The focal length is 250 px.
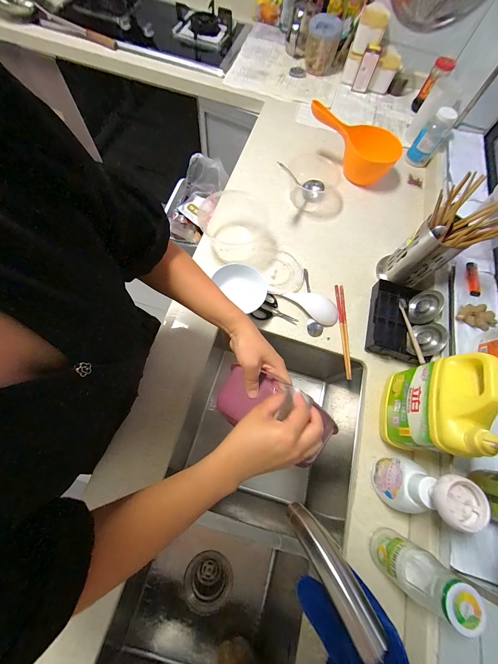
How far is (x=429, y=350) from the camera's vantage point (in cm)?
54.4

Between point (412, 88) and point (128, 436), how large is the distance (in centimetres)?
155.2

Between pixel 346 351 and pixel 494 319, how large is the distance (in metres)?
0.31

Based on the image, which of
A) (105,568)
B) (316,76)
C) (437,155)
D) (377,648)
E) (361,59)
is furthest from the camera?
(316,76)

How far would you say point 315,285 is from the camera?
0.63 m

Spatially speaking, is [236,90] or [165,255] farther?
[236,90]

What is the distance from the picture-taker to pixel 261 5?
1068mm

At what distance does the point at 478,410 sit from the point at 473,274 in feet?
1.31

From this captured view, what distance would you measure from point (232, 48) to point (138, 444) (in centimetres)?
152.6

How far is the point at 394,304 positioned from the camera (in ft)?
2.03

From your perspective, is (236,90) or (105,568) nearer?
(105,568)

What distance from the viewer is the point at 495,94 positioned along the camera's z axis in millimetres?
699

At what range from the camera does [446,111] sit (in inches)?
28.60

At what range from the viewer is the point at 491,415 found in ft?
1.08

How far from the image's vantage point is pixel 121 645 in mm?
510

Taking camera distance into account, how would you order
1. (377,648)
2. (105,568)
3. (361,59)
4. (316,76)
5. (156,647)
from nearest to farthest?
(377,648) < (105,568) < (156,647) < (361,59) < (316,76)

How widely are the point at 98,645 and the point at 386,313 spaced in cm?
79.6

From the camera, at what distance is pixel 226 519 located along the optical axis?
0.46m

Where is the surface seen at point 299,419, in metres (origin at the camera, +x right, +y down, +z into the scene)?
(0.059, 0.102, 0.290)

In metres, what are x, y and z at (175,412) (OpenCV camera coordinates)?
(-0.152, 0.165, 0.513)

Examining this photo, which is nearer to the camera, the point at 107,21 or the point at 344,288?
the point at 344,288

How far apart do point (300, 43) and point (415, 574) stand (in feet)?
5.16

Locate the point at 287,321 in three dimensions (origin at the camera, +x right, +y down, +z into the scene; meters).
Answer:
(0.091, -0.024, 0.586)
